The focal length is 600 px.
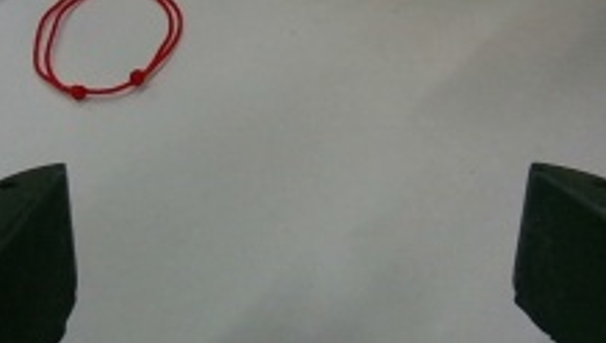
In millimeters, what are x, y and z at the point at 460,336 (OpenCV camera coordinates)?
(35, 37, 140)

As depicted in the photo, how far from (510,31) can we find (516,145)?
0.05 metres

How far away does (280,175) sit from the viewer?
0.16 metres

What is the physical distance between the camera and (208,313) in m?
0.14

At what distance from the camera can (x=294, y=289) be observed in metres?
0.14

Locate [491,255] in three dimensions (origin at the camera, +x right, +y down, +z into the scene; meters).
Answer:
(0.045, 0.021, 0.152)

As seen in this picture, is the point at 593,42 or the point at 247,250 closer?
the point at 247,250

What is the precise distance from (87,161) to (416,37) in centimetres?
11.0

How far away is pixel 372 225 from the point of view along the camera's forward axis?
0.512 feet

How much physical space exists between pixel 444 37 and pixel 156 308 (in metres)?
0.12

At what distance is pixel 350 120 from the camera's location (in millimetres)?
176

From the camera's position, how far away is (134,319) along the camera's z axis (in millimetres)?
139

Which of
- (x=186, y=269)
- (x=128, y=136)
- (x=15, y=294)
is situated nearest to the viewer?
(x=15, y=294)

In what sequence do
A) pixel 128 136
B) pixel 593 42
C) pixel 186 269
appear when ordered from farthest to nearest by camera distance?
1. pixel 593 42
2. pixel 128 136
3. pixel 186 269

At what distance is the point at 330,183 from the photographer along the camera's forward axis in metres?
0.16

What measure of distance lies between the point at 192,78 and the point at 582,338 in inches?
5.29

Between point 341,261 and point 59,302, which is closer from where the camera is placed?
point 59,302

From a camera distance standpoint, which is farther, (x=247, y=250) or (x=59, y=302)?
(x=247, y=250)

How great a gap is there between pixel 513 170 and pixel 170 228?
0.305 feet

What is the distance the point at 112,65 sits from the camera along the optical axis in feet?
0.61

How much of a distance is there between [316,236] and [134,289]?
0.155ft

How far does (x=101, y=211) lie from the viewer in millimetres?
156

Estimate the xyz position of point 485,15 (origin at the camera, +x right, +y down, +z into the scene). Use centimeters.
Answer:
(6.0, -5.2, 20.3)
